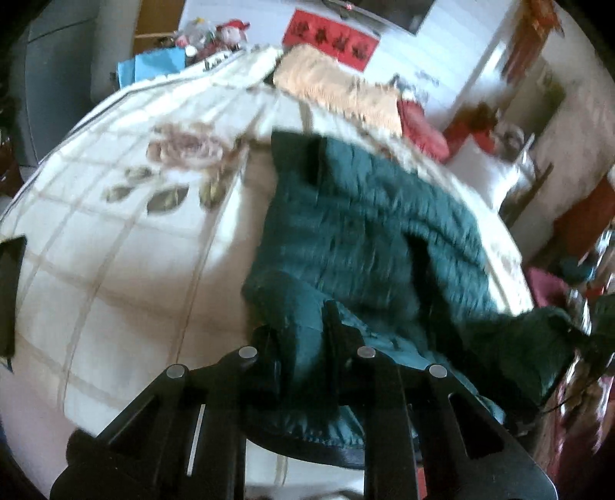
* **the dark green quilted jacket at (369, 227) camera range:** 317mm
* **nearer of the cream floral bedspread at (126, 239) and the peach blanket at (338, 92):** the cream floral bedspread
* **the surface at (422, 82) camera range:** 998mm
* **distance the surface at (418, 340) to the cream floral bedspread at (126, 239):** 342mm
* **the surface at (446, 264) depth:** 341mm
